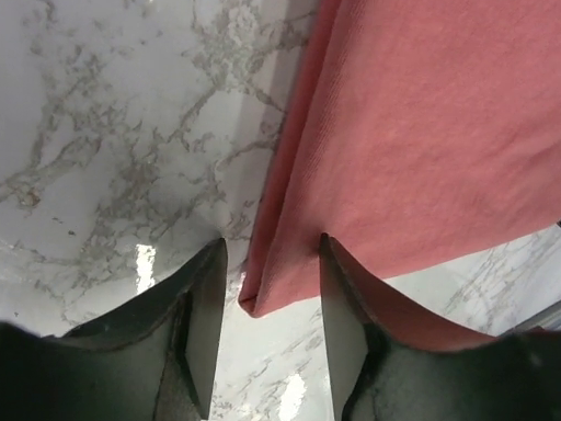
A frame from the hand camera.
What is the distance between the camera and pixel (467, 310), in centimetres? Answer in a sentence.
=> The estimated depth of pixel (467, 310) from the camera is 36.6 centimetres.
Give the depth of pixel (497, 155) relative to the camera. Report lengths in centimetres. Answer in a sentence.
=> Pixel (497, 155) has a depth from the camera of 17.8 centimetres.
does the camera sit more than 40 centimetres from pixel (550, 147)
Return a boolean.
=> False
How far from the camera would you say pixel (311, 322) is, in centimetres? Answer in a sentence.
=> The depth at pixel (311, 322) is 22.6 centimetres.
